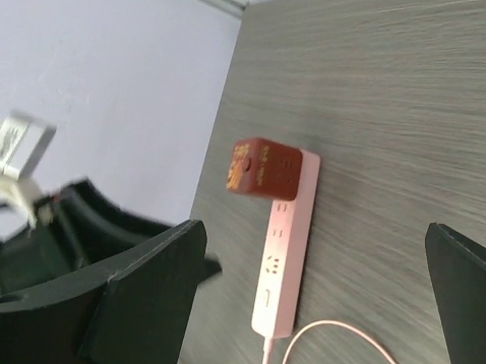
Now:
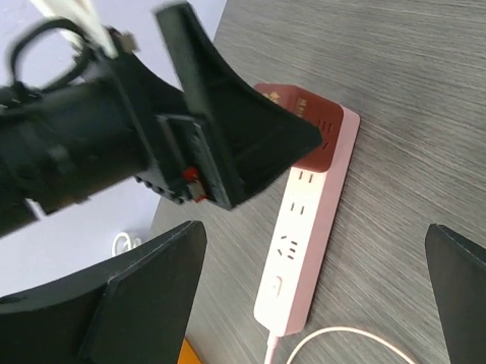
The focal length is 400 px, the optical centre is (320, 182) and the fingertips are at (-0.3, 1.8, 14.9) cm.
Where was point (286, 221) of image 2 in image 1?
[270, 245]
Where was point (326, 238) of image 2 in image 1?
[303, 255]
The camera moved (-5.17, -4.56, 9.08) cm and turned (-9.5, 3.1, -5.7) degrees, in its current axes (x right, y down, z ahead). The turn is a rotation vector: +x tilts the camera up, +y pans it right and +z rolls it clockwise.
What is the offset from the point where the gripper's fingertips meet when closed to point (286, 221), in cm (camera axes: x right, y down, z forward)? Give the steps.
Match in image 1: (270, 245)
Lens distortion: small
With the camera's turn undone = (270, 245) rotated by (9.5, -3.1, 5.7) degrees = (246, 172)
Parallax in y = 172 - 221 = -49 px
Pixels from centre = 172 - 182 = -10 px
Depth = (focal length × move down - pixels from centre × move ahead) / parallax = (400 × (-4.56) - (-10) × 9.08) / (-49) = (-1824 - (-90.8)) / (-49) = -1733.2 / (-49) = 35.4 cm
Right of the camera = (x - centre x) × depth / focal length = (286 - 320) × 35.4 / 400 = -3.0 cm
Down from the camera = (y - centre y) × depth / focal length = (221 - 182) × 35.4 / 400 = 3.5 cm
Offset = (right, down, depth) - fingertips = (-3.0, 3.5, 35.4) - (-0.3, 1.8, 14.9) = (-2.7, 1.7, 20.5) cm
Between the fingers? no
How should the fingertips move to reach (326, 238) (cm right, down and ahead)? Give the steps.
Match in image 1: (303, 255)
Lens distortion: small
With the camera's turn undone = (303, 255) rotated by (9.5, -3.1, 5.7) degrees = (278, 185)
Parallax in y = 185 - 238 = -53 px
Pixels from centre = 185 - 182 = 3 px
Depth = (focal length × move down - pixels from centre × move ahead) / parallax = (400 × (-4.56) - 3 × 9.08) / (-53) = (-1824 - 27.24) / (-53) = -1851.24 / (-53) = 34.9 cm
Right of the camera = (x - centre x) × depth / focal length = (326 - 320) × 34.9 / 400 = 0.5 cm
Down from the camera = (y - centre y) × depth / focal length = (238 - 182) × 34.9 / 400 = 4.9 cm
Offset = (right, down, depth) - fingertips = (0.5, 4.9, 34.9) - (-0.3, 1.8, 14.9) = (0.8, 3.1, 20.0) cm
Between the fingers? no
